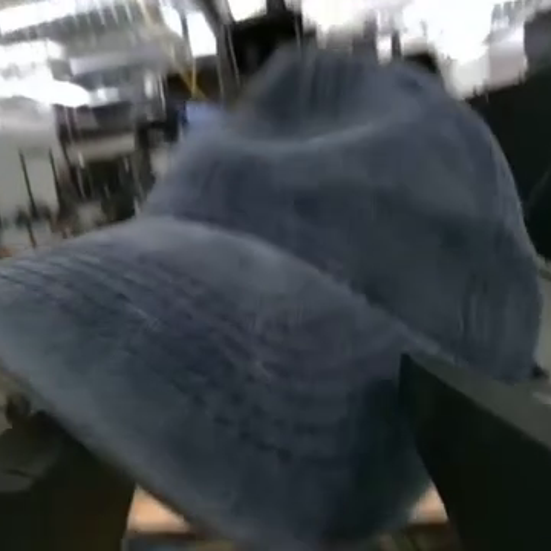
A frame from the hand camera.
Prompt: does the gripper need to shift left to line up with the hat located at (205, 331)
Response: yes

